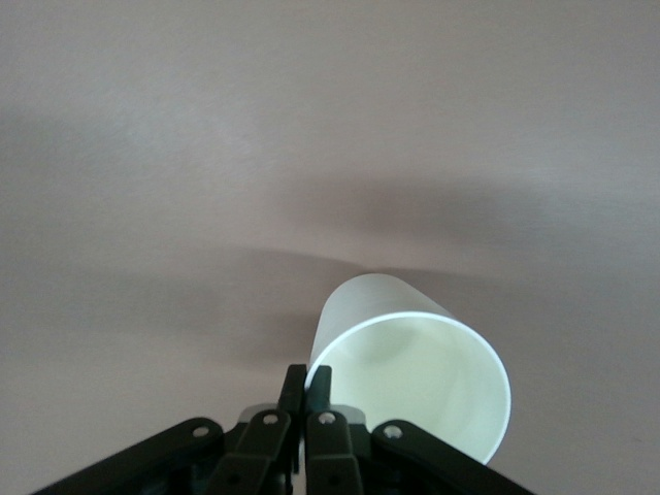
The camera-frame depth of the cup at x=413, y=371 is 21cm.
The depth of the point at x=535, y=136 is 22cm.
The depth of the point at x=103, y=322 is 24cm.
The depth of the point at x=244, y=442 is 10cm.
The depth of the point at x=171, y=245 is 23cm.
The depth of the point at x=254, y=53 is 21cm.
